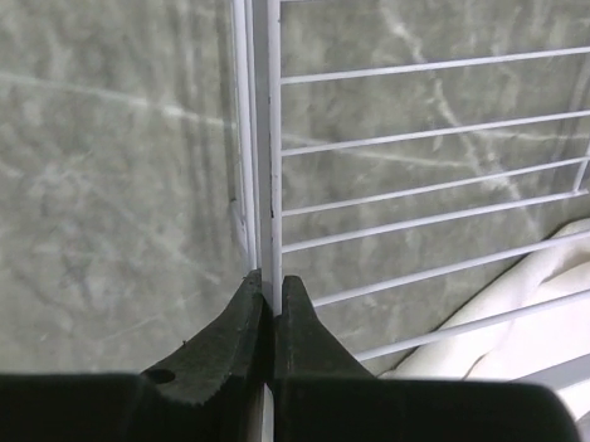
The spot at column 156, row 78 sits 0.190 metres from the camera.
The spot at column 69, row 278 sits 0.224 metres from the camera.
The camera is separated from the spot at column 242, row 348 by 0.086 metres.
The spot at column 242, row 348 lies at a distance from the spot at column 540, row 319 of about 0.334 metres.
In the real scene, the spot at column 417, row 372 and the spot at column 179, row 224 are separated by 0.202 metres, point to point.
Judging by eye, the spot at column 179, row 224 is 0.229 metres from the camera.
